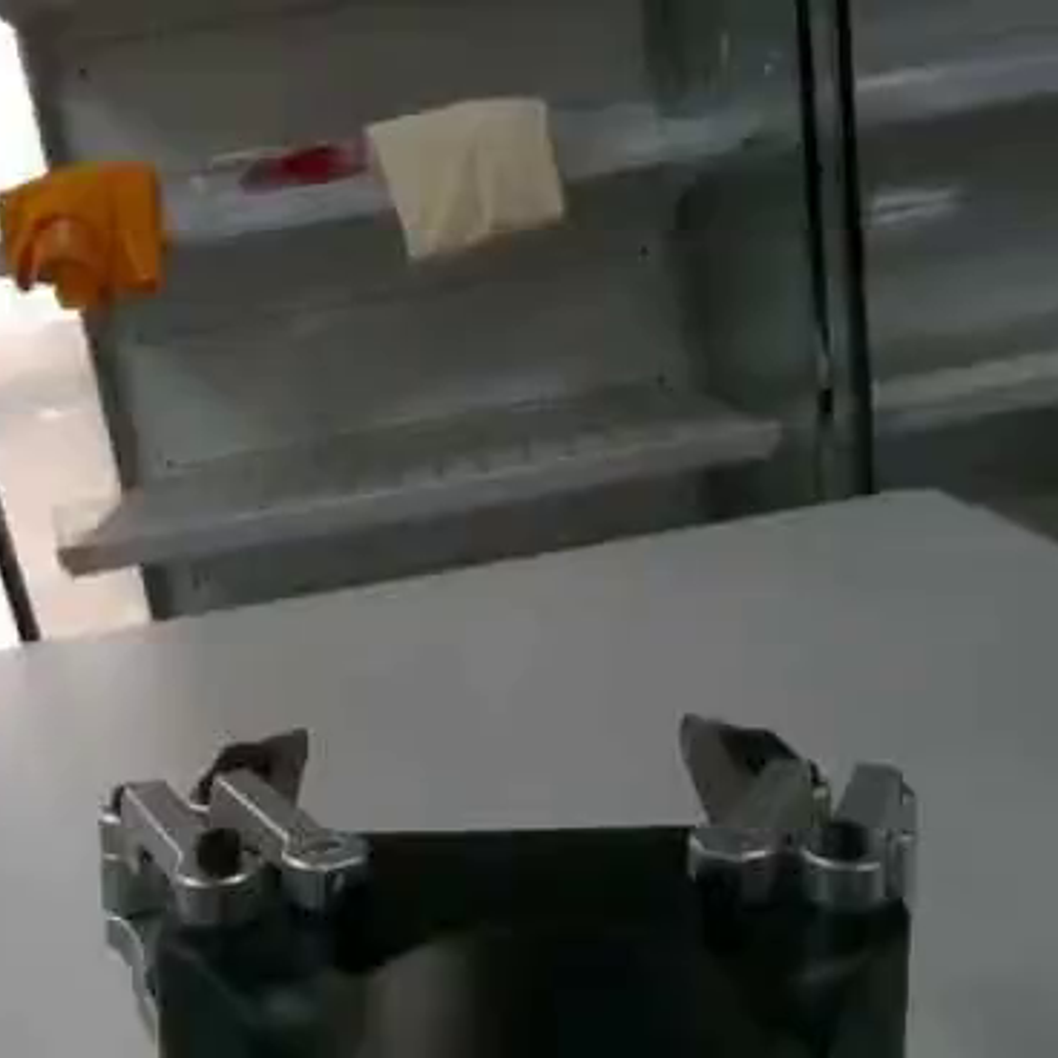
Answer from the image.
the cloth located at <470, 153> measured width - 7.5 inches
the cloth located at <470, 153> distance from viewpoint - 42.7 inches
